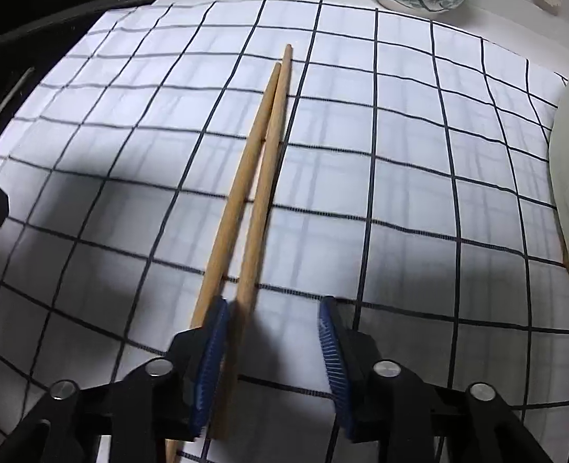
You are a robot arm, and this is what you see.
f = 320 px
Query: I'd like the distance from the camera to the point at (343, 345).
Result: The point at (343, 345) has a depth from the camera of 8.8 cm.
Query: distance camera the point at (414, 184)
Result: The depth of the point at (414, 184) is 15.6 cm.
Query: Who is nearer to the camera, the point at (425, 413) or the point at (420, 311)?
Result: Between the point at (425, 413) and the point at (420, 311), the one more in the foreground is the point at (425, 413).
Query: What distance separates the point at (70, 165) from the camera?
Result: The point at (70, 165) has a depth from the camera of 16.5 cm.
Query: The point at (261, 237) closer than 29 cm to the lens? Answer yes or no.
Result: yes
